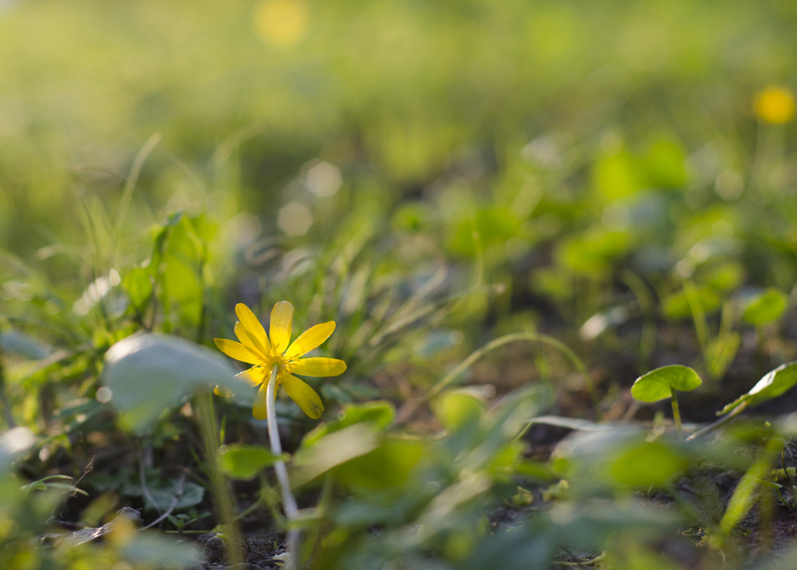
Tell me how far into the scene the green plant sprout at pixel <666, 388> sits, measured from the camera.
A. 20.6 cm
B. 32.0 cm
A.
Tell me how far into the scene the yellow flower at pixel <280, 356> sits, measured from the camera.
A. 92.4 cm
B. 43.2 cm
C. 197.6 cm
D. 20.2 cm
D.
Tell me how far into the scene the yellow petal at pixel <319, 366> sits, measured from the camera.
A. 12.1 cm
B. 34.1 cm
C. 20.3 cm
C.
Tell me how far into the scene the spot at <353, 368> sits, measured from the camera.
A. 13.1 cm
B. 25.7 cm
B.
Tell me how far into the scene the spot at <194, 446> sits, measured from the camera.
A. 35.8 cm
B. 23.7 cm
B.
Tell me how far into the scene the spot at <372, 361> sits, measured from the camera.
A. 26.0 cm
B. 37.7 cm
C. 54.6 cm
A.
